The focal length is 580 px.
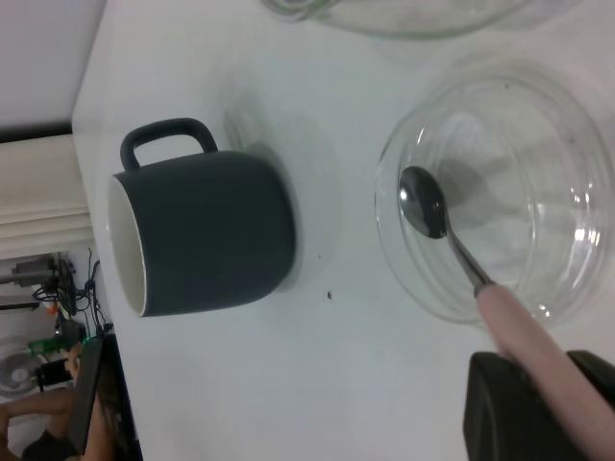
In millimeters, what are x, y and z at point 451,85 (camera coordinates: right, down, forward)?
(54, -54, 213)

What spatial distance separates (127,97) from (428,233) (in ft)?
1.51

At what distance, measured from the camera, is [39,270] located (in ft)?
7.15

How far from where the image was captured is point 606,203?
0.17 metres

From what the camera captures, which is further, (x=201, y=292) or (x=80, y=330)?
(x=80, y=330)

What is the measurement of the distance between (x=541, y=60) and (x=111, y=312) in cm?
81.2

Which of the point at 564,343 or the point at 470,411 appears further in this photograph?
the point at 564,343

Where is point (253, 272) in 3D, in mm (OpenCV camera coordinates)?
(-27, 20, 322)

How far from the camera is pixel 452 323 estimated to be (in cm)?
23.5

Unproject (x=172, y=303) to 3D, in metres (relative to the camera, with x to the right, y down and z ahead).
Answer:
(-0.068, 0.035, 0.307)

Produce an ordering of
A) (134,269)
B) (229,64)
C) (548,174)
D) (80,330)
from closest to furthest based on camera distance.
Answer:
(548,174)
(134,269)
(229,64)
(80,330)

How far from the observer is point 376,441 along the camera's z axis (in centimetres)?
30.1

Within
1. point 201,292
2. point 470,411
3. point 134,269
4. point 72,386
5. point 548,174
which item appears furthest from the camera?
point 72,386

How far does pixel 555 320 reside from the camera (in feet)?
0.63

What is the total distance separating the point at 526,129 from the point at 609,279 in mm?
53

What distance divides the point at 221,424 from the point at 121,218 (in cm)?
25.7

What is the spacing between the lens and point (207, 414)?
0.56 metres

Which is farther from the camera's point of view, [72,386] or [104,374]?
[72,386]

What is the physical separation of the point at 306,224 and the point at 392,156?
0.287 ft

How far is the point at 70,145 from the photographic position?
0.91 m

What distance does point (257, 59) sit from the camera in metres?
0.34

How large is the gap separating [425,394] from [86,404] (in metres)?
1.27

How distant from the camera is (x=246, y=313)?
16.65 inches
